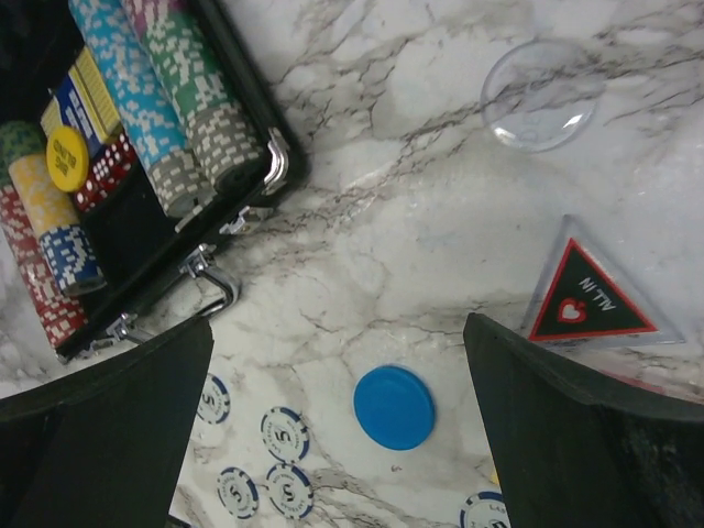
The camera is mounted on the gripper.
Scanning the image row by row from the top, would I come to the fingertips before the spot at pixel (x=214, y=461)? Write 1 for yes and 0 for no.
1
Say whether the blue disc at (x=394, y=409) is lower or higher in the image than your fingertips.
lower
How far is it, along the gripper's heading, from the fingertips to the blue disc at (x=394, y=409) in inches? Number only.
0.7
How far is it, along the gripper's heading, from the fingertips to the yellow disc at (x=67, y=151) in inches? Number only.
8.0
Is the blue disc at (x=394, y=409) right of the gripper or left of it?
right
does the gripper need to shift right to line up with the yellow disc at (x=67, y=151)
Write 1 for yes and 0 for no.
0
